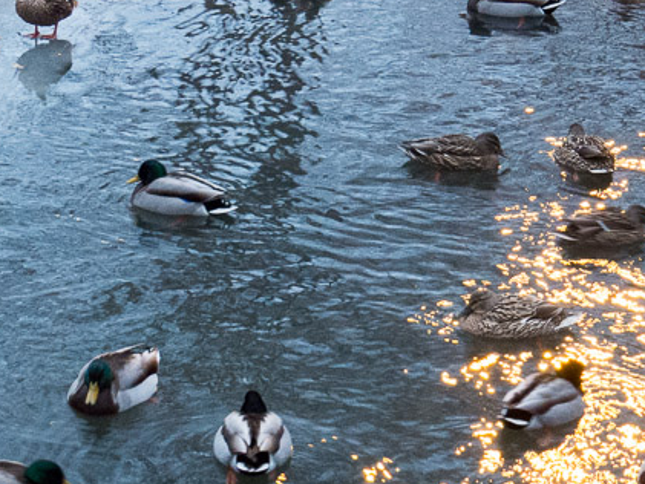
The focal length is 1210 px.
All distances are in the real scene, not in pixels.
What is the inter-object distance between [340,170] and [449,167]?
2.79 ft

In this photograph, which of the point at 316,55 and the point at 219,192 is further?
the point at 316,55

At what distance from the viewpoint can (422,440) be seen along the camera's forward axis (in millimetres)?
6588

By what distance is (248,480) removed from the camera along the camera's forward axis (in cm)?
634

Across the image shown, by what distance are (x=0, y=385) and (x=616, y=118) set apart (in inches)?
231

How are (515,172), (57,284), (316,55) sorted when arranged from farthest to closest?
1. (316,55)
2. (515,172)
3. (57,284)

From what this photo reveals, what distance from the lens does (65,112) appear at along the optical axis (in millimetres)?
10253

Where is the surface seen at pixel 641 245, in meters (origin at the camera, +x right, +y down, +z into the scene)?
(2.28, 0.03, 8.53)

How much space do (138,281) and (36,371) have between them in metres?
1.13

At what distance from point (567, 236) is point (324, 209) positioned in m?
1.79

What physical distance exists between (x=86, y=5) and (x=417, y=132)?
13.9 ft

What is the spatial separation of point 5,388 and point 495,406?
9.22ft

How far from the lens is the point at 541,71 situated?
37.4ft

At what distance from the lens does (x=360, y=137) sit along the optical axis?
997 cm

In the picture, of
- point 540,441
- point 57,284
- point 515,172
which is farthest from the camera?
point 515,172

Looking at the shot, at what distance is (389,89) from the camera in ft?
35.4

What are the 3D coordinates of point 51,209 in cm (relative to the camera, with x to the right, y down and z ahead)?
(-196, -24, 884)

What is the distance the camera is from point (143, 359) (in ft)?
22.7

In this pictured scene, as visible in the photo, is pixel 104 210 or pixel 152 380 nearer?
pixel 152 380

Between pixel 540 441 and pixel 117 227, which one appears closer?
pixel 540 441

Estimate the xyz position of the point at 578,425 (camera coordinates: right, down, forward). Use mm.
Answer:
(1438, 1029, 6734)

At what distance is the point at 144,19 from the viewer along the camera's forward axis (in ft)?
39.6

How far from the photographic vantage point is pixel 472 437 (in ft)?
21.9
